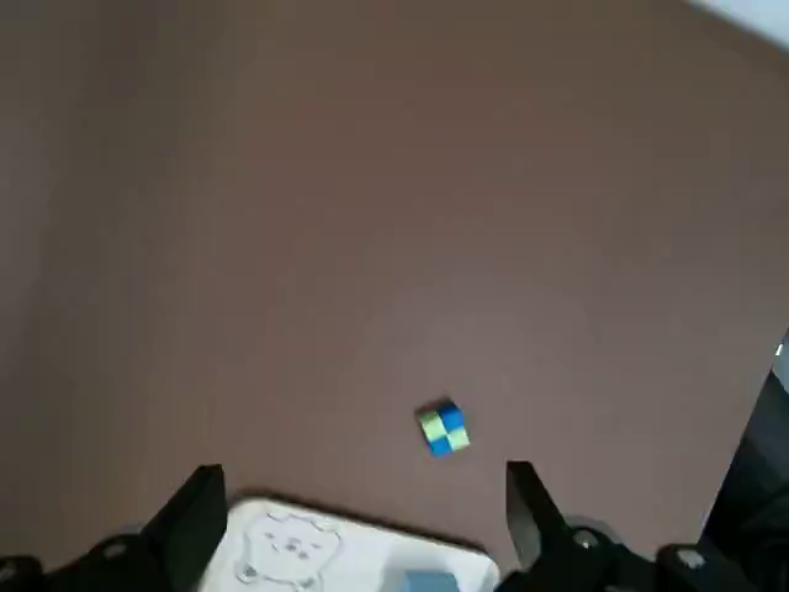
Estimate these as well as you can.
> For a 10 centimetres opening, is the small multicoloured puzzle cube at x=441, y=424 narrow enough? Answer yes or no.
Yes
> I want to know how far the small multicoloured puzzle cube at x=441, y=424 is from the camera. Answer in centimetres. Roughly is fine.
~48 centimetres
